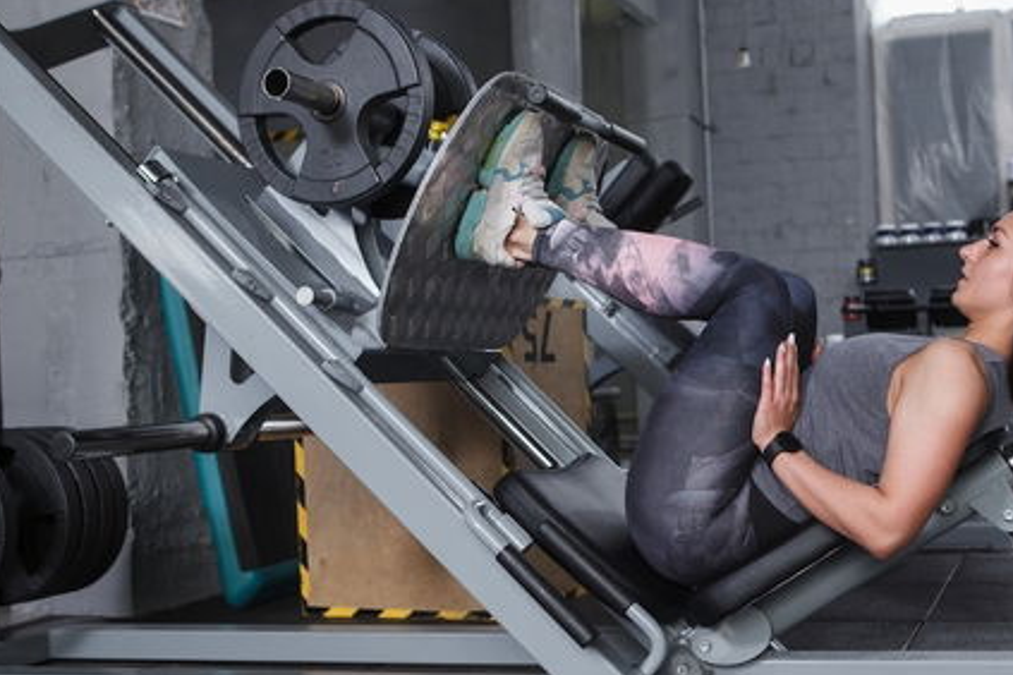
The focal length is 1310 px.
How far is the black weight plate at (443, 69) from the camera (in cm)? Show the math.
Opposite edges: (420, 31), (441, 120)
Real size ≈ 15.9 cm
Apparent size = √((441 - 420)² + (120 - 31)²) = 91 px
Distance from the camera = focal length × real size / apparent size = 1310 × 15.9 / 91 = 228.9 cm
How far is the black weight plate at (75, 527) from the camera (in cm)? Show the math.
Opposite edges: (70, 443), (56, 596)
Real size ≈ 28.5 cm
Apparent size = √((70 - 56)² + (596 - 443)²) = 154 px
Distance from the camera = focal length × real size / apparent size = 1310 × 28.5 / 154 = 242.4 cm
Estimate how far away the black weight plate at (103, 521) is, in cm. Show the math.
Opposite edges: (93, 456), (93, 585)
Real size ≈ 24.3 cm
Apparent size = 585 - 456 = 129 px
Distance from the camera = focal length × real size / apparent size = 1310 × 24.3 / 129 = 246.8 cm
